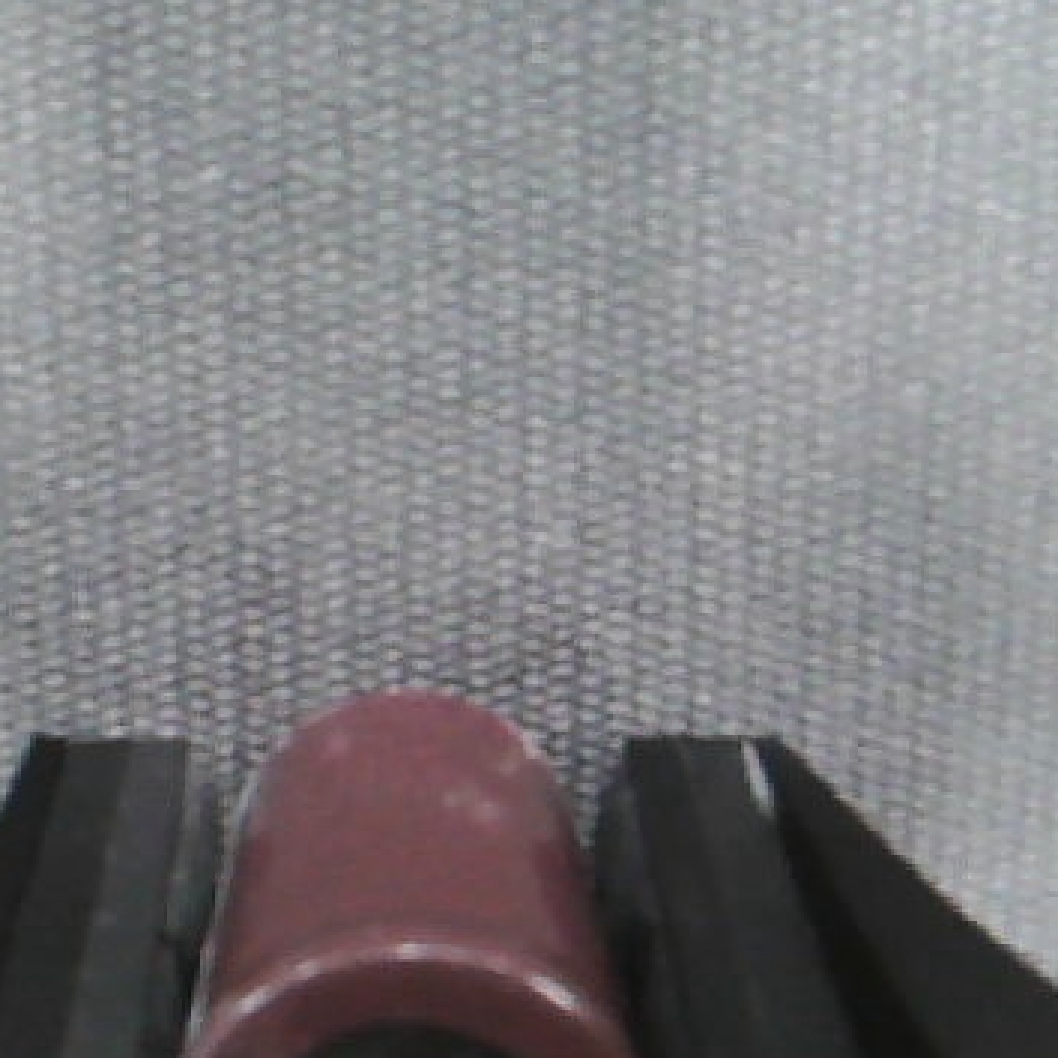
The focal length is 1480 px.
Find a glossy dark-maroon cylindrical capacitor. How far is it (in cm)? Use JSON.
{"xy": [407, 1047], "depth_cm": 8.4}
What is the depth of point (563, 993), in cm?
8.5
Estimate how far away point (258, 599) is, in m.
0.13
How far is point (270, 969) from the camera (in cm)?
8.5
